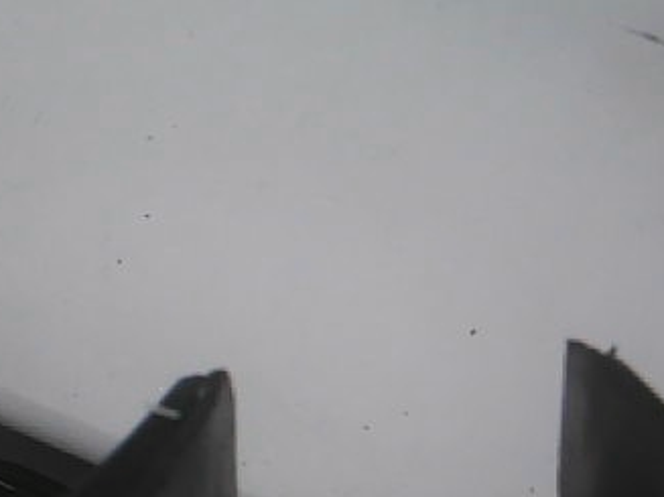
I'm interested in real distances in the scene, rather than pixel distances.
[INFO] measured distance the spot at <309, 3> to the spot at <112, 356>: 14.5cm
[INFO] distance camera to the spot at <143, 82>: 36.1cm
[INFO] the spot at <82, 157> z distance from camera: 35.4cm
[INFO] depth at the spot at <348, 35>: 36.3cm
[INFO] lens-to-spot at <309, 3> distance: 36.8cm
